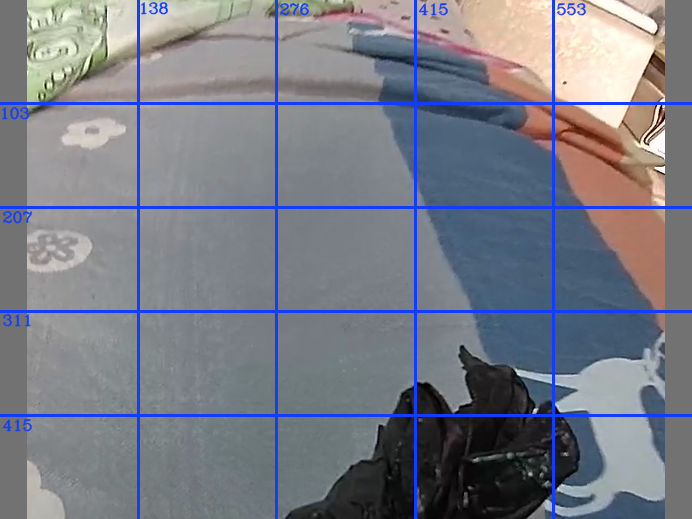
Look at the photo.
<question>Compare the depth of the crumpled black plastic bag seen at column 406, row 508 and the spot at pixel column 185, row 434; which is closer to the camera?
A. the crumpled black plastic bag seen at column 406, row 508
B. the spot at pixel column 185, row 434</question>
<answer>A. the crumpled black plastic bag seen at column 406, row 508</answer>
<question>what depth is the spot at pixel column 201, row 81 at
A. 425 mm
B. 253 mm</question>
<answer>A. 425 mm</answer>
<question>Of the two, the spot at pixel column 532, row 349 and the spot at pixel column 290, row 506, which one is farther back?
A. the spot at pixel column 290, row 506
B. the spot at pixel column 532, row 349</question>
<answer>B. the spot at pixel column 532, row 349</answer>
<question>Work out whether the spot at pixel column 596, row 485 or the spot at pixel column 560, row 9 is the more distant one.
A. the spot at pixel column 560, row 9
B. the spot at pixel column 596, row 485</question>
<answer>A. the spot at pixel column 560, row 9</answer>
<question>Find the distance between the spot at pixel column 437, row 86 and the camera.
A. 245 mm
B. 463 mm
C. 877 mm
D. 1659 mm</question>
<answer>B. 463 mm</answer>
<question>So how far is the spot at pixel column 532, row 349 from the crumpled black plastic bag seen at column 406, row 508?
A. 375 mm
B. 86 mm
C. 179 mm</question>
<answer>C. 179 mm</answer>
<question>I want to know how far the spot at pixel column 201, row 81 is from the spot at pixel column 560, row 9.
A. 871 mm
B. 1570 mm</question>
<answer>A. 871 mm</answer>
